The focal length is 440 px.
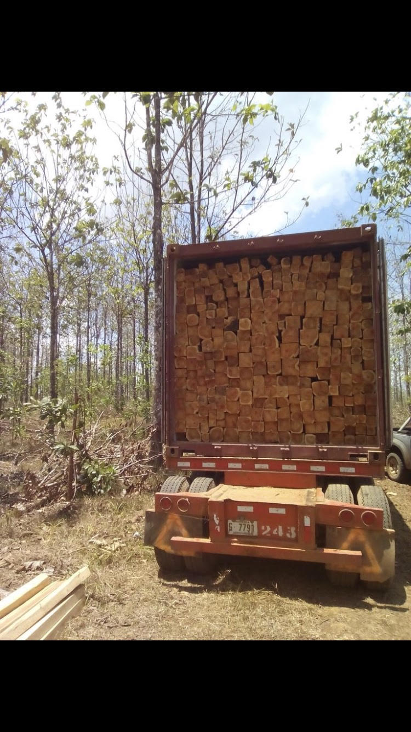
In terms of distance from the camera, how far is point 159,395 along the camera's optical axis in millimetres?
8547

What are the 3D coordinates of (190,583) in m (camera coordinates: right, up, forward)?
(-0.15, -2.20, 4.46)

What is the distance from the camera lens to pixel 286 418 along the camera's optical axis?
4.81 metres

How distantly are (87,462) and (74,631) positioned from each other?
3.67 m

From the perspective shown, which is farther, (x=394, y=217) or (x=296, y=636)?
(x=394, y=217)

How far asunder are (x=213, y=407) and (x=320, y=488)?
145 centimetres

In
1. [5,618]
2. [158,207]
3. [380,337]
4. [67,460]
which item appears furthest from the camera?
[158,207]

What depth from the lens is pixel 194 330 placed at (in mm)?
5156

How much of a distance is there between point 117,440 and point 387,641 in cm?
620

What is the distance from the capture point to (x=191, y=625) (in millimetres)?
3539

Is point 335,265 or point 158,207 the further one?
point 158,207

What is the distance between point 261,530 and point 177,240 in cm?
1229

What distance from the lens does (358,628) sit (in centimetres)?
348

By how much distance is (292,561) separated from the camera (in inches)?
194

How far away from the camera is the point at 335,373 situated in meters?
4.67

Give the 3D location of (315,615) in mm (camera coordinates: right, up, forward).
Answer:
(919, -2088, 3684)

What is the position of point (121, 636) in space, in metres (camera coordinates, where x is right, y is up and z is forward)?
(-0.65, -2.08, 3.39)

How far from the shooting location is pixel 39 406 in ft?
21.9

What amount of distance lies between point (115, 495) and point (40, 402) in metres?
1.86

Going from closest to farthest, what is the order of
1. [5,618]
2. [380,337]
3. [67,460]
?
[5,618]
[380,337]
[67,460]

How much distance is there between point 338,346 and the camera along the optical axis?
15.3 feet

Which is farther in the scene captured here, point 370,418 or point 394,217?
point 394,217

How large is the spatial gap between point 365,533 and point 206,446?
6.12 feet
